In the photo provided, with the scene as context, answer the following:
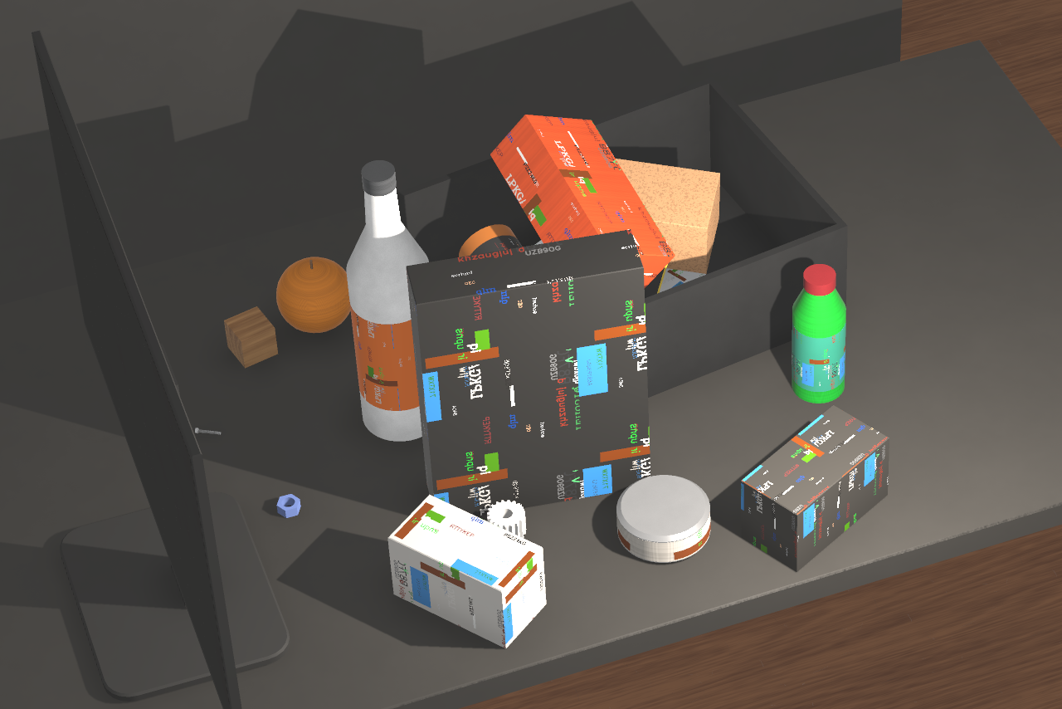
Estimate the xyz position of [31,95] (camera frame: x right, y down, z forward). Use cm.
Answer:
(-51.0, -26.4, 359.6)

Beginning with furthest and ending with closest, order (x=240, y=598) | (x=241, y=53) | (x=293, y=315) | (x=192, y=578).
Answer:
1. (x=241, y=53)
2. (x=293, y=315)
3. (x=240, y=598)
4. (x=192, y=578)

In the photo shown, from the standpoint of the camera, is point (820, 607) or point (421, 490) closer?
point (421, 490)

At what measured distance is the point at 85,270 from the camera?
10.310 ft

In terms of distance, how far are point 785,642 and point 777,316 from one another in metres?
0.663

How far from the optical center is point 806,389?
3.312 metres

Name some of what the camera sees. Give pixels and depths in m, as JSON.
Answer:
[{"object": "cube", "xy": [250, 337], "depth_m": 3.371}, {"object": "box", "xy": [467, 570], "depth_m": 3.080}]

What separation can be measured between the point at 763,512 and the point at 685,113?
51.9cm

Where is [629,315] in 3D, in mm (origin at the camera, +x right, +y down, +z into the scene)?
(87, -34, 3100)

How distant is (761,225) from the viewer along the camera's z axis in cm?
349.4

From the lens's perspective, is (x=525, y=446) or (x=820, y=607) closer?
(x=525, y=446)

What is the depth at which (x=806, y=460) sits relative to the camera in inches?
124.41

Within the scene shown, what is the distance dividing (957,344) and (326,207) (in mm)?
798

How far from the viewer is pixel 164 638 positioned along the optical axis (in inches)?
123.09

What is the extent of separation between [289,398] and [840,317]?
533 mm

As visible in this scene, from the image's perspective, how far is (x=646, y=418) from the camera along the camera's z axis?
3190 mm

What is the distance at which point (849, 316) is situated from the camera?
11.173 ft

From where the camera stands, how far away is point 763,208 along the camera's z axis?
136.72 inches
